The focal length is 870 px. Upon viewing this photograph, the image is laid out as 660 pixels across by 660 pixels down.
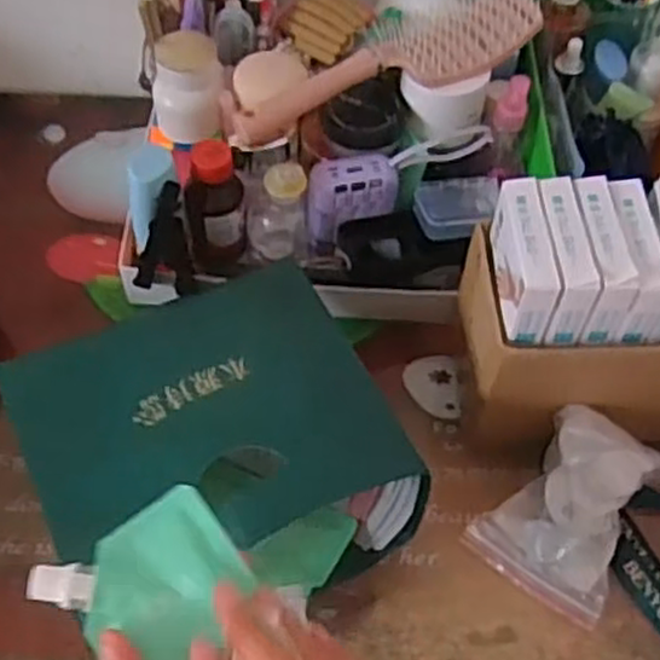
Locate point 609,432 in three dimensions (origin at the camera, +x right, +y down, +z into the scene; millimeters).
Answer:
(175, 64, 544)

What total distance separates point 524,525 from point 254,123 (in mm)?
322

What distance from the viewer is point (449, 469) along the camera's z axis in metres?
0.60

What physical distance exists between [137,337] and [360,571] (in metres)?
0.21

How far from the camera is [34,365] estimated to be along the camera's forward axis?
1.715 feet

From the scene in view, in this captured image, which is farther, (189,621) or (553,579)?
(553,579)

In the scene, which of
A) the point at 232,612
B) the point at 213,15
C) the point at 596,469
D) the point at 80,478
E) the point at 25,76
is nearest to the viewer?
the point at 232,612

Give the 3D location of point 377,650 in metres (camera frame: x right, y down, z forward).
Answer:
(0.030, 0.200, 0.535)

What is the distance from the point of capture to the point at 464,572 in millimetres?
565

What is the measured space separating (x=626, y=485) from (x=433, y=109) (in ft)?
0.94

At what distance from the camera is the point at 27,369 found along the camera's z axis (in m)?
0.52

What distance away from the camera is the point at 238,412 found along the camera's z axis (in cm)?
51.0

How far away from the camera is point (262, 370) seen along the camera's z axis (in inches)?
20.61

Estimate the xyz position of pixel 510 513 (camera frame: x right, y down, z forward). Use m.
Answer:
(0.118, 0.120, 0.567)

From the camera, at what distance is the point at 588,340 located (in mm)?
515

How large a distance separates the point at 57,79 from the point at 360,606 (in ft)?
1.76

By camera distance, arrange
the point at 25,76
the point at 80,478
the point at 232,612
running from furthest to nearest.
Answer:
the point at 25,76, the point at 80,478, the point at 232,612

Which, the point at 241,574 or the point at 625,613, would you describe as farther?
the point at 625,613

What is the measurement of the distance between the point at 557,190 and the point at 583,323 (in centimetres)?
7.9

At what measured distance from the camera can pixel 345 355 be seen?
530 mm

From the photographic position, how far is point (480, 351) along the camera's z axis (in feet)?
1.80

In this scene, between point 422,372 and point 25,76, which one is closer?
point 422,372

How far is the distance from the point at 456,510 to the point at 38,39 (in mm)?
538
